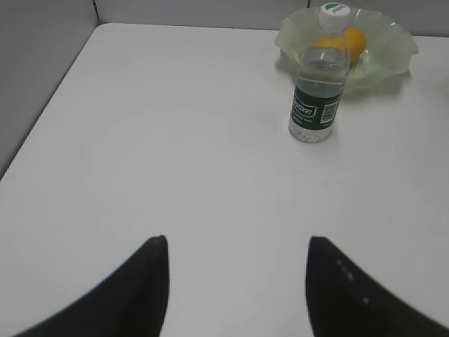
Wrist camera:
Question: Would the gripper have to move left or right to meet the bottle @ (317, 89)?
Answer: Right

